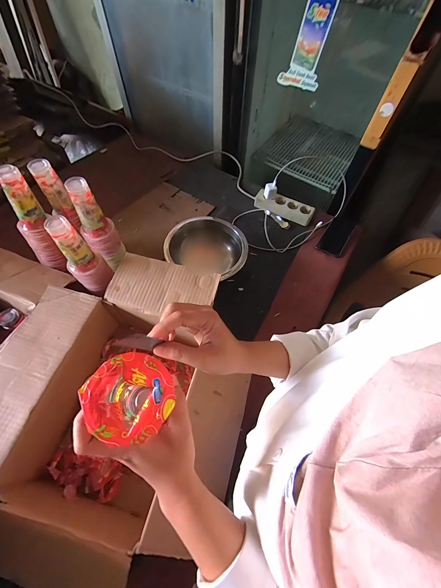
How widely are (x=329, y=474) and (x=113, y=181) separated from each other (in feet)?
3.848

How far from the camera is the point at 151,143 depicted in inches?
40.80

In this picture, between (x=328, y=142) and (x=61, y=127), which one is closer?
(x=328, y=142)

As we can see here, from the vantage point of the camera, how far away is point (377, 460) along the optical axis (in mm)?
162

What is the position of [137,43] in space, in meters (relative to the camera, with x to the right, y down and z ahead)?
(-0.302, -0.906, 0.906)

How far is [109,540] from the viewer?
345mm

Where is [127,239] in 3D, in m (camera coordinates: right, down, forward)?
(-0.290, -0.168, 0.776)

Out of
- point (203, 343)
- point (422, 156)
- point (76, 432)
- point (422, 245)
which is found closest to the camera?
point (76, 432)

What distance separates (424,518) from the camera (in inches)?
5.11

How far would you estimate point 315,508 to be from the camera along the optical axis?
0.606ft

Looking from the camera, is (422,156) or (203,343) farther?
(422,156)

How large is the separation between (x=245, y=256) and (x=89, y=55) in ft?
5.804

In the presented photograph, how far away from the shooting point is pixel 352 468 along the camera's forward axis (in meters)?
0.169

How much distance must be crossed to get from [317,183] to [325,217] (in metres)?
0.283

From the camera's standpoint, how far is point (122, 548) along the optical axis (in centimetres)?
33.9

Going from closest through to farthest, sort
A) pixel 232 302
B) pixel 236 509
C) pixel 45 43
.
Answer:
pixel 236 509
pixel 232 302
pixel 45 43

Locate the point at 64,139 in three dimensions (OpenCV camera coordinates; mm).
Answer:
(-899, -889, 1440)

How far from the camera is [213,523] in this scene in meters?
0.233

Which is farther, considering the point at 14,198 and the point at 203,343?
the point at 14,198

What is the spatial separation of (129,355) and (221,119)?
0.955 metres

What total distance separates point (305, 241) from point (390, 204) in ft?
2.945

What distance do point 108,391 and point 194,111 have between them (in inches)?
43.03

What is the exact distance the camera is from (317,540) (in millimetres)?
174
